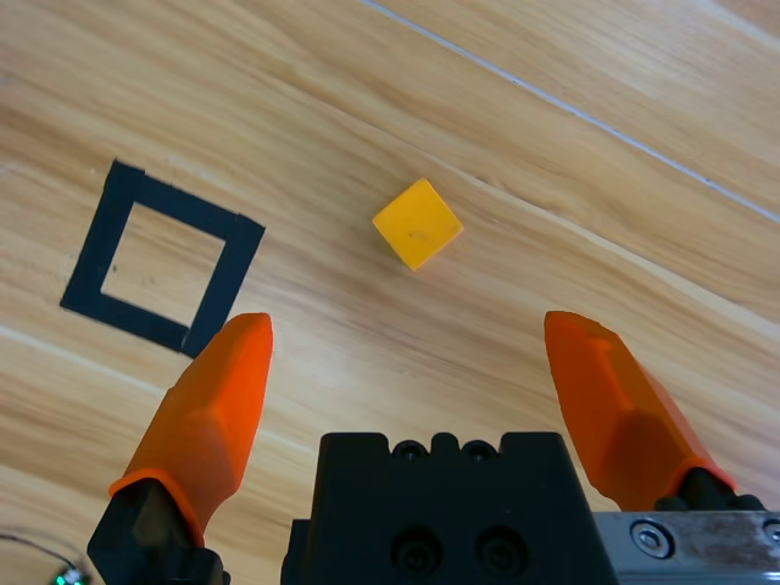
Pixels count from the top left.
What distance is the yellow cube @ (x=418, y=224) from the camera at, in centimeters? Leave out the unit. 27.9
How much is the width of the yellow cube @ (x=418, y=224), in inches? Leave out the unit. 1.5
